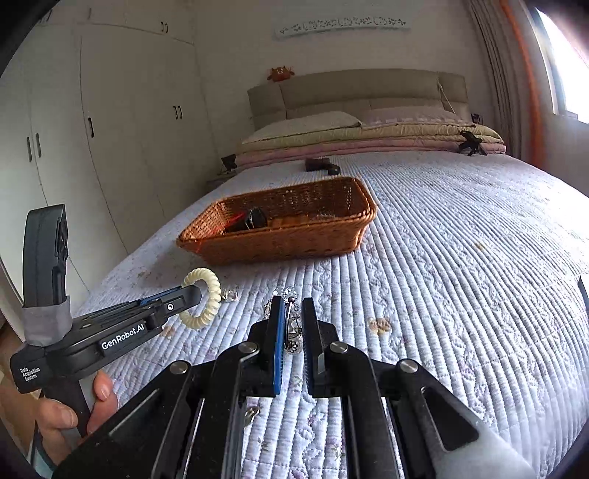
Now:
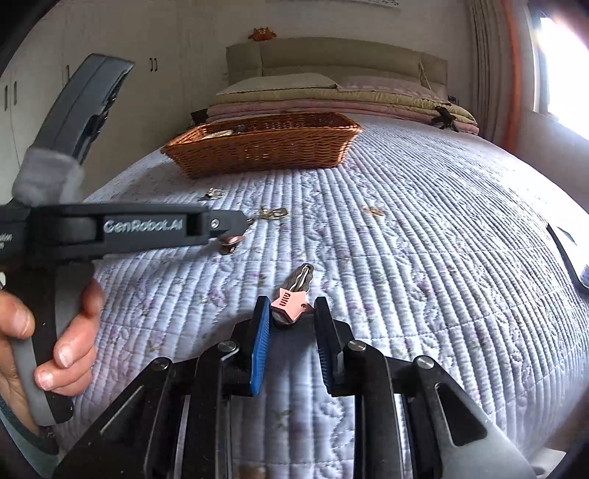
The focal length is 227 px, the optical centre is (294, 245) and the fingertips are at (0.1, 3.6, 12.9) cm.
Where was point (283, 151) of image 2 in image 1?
[295, 244]
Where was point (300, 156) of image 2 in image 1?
[314, 247]
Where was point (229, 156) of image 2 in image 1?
[242, 251]
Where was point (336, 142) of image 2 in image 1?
[349, 233]
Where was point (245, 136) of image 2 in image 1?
[254, 235]
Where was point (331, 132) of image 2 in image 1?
[342, 225]
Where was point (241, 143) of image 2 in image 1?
[251, 240]
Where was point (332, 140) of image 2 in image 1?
[345, 232]
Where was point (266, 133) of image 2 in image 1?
[275, 230]
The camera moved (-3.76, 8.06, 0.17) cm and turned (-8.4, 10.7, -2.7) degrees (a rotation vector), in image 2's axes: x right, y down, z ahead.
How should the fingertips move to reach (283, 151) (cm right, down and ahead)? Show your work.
In image 1: (295, 244)
Lens distortion: too large to triangulate
Estimated depth ~ 28.4 cm
Right of the camera ~ -1.4 cm
Down from the camera ~ -12.5 cm
From the fingertips = (right, down, depth) - fingertips = (-1.4, -12.5, 28.4) - (0.1, 3.6, 12.9) = (-1.5, -16.1, 15.5) cm
Would the fingertips close on that exact spot? no
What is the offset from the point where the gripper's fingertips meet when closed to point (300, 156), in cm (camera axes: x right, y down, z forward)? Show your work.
In image 1: (314, 247)
Lens distortion: too large to triangulate
Estimated depth ~ 29.5 cm
Right of the camera ~ 0.9 cm
Down from the camera ~ -12.2 cm
From the fingertips = (right, down, depth) - fingertips = (0.9, -12.2, 29.5) - (0.1, 3.6, 12.9) = (0.8, -15.8, 16.6) cm
Would the fingertips close on that exact spot? no
